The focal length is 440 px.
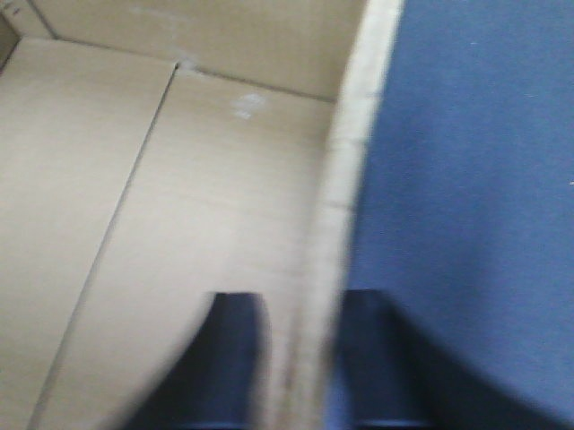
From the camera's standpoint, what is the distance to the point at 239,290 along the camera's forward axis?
10.53 inches

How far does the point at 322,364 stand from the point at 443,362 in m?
0.03

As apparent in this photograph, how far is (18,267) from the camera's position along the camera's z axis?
0.953ft

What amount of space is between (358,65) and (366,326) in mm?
67

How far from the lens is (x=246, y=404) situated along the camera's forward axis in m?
0.07

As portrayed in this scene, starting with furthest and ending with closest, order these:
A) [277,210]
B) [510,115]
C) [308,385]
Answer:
[510,115]
[277,210]
[308,385]

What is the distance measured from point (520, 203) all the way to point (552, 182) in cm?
3.3

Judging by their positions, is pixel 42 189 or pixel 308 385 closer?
pixel 308 385

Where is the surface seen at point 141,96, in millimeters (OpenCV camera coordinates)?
(-106, -77, 327)

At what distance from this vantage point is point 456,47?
0.40 metres

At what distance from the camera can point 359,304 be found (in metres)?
0.10

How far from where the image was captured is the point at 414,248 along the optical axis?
34.1 cm

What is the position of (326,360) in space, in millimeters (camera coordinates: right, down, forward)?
(9, 35, 99)

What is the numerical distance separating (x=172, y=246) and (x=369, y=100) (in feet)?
0.67

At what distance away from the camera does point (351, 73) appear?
4.70 inches

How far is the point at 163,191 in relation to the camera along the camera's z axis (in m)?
0.30

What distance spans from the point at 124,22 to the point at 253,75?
0.09 metres

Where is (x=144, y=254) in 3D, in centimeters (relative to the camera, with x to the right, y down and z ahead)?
(-9.1, 3.4, 28.8)

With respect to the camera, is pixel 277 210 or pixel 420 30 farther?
pixel 420 30

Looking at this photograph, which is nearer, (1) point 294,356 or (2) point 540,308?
(1) point 294,356

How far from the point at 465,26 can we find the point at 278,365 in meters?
0.34

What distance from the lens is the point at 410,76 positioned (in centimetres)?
38.7

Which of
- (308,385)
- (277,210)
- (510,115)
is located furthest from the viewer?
(510,115)
